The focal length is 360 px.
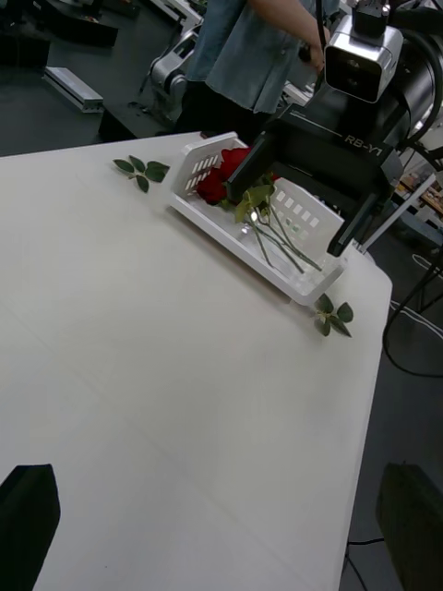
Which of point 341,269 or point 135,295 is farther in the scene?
point 341,269

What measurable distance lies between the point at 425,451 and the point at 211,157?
1.96 metres

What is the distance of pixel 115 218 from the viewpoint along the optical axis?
615 mm

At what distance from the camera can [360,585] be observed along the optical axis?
1.26 m

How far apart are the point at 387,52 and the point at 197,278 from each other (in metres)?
0.44

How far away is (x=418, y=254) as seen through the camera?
4.13 m

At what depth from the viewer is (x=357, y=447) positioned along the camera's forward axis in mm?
540

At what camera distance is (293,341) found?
63.5 cm

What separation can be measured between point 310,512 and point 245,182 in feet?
1.27

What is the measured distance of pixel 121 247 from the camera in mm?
574

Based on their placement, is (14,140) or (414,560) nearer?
(414,560)

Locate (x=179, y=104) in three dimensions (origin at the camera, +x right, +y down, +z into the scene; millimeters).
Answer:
(-237, -1133, 2135)

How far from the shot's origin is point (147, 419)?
1.335 feet

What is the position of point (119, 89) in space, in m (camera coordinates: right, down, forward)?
(-0.825, -1.708, 2.963)

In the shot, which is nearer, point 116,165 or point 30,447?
point 30,447

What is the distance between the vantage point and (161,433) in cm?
40.4

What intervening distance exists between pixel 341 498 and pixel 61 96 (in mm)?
2776

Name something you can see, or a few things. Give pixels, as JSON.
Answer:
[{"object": "red flowers", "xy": [221, 177]}]
